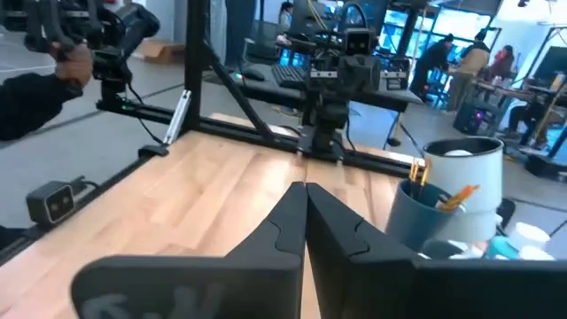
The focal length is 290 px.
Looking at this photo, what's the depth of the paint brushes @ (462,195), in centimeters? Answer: 36 centimeters
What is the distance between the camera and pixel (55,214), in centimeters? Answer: 39 centimeters
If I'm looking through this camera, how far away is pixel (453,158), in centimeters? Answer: 42 centimeters
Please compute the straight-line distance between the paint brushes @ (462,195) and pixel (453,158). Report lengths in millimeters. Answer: 79 millimeters
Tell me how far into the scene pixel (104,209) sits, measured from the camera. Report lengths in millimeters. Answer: 451 millimeters
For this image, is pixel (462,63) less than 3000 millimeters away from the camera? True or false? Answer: false
